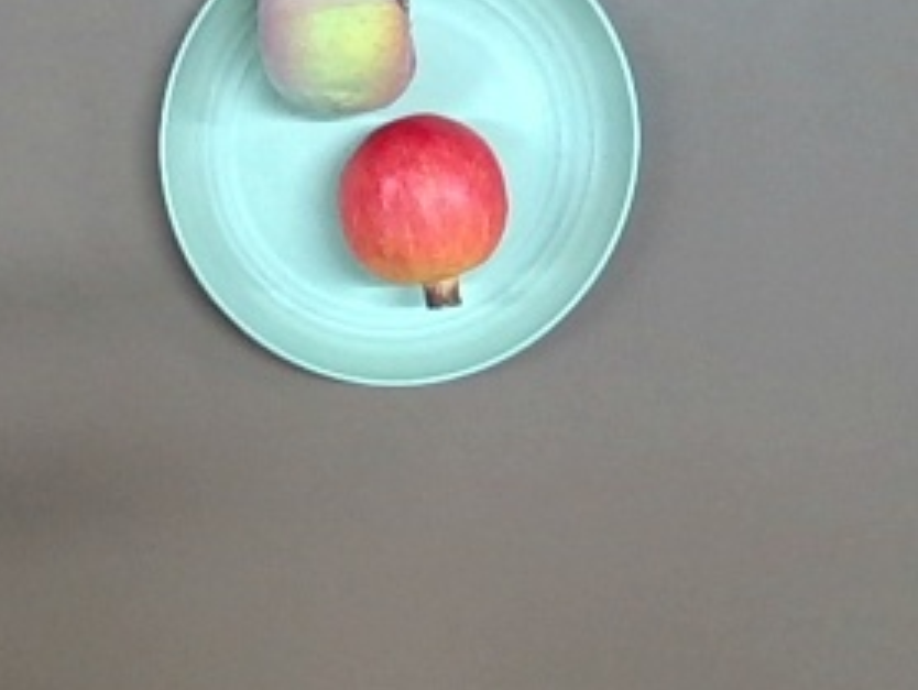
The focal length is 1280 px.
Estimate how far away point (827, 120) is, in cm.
61.9
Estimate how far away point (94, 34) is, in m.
0.603
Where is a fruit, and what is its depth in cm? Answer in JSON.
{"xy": [427, 203], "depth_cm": 55.4}
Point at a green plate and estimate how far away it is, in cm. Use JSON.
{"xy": [523, 54], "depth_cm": 60.2}
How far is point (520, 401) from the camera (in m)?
0.643
